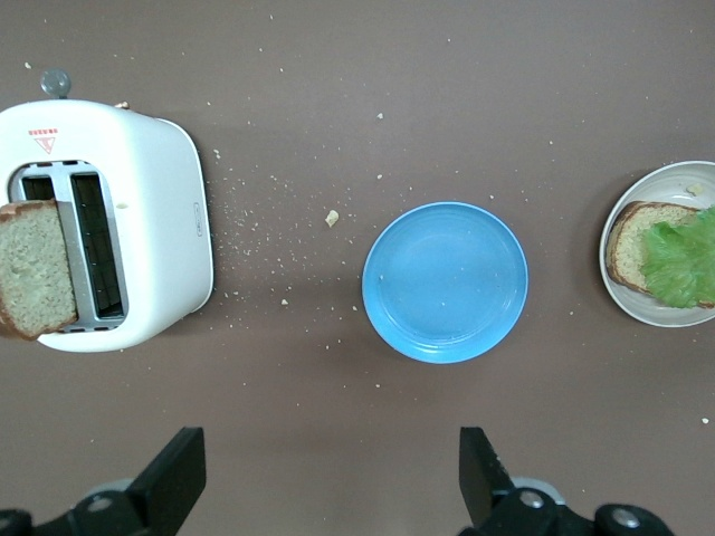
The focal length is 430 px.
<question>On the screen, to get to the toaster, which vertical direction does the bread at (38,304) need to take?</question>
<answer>up</answer>
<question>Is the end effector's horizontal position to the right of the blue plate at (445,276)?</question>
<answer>no</answer>
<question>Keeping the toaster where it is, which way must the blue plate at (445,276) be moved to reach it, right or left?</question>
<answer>left</answer>
